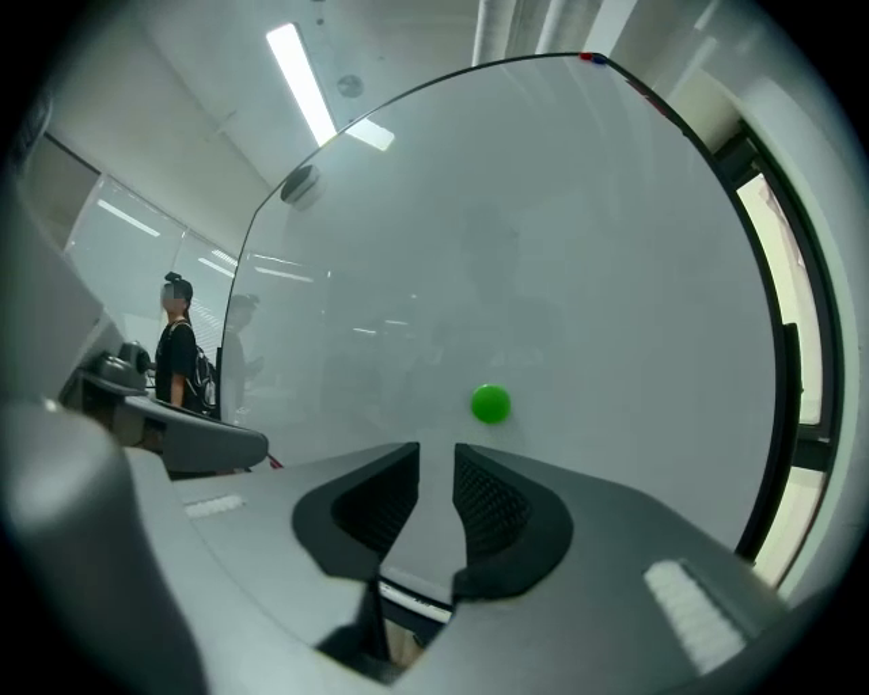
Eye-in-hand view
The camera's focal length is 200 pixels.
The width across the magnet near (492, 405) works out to 0.03 metres.
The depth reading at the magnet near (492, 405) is 0.15 metres.
